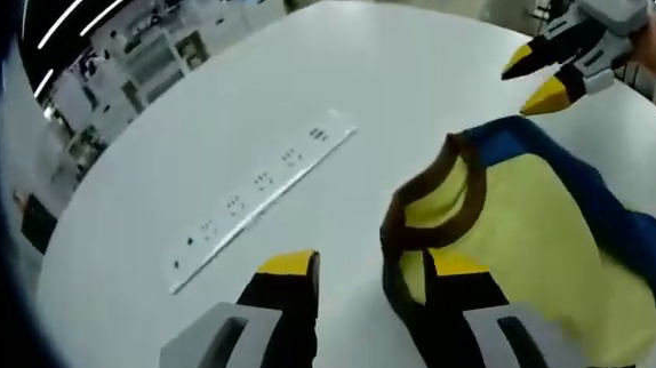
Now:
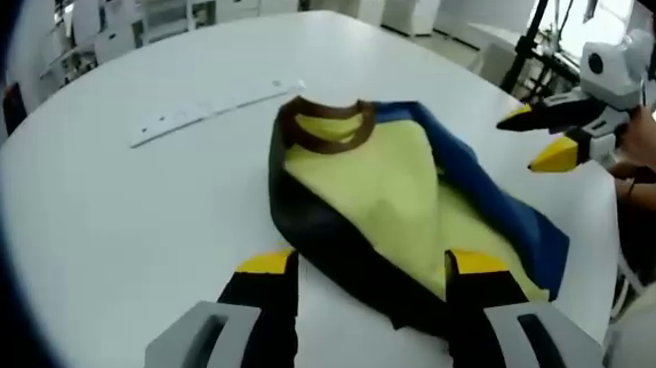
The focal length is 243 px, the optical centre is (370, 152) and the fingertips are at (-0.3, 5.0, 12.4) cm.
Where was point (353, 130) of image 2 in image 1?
[462, 187]
